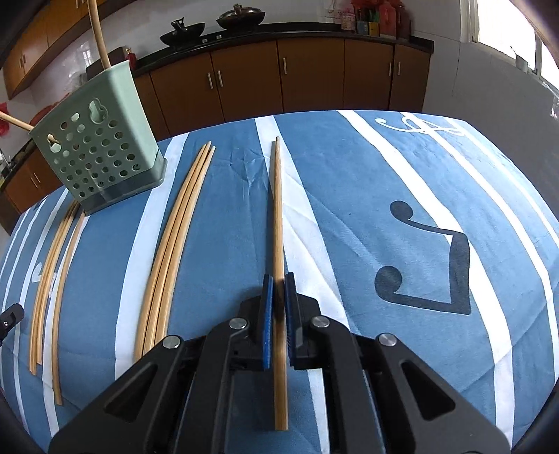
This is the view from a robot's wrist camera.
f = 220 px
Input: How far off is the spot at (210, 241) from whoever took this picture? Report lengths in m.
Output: 0.157 m
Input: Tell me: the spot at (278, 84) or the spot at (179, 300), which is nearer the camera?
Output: the spot at (179, 300)
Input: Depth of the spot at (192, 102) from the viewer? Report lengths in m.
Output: 1.068 m
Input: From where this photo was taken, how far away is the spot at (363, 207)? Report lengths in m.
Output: 0.167 m
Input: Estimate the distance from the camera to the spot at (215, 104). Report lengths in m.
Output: 1.117 m
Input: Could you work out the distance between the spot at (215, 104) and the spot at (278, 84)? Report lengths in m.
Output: 0.403 m
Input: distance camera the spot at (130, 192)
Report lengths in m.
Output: 0.204 m
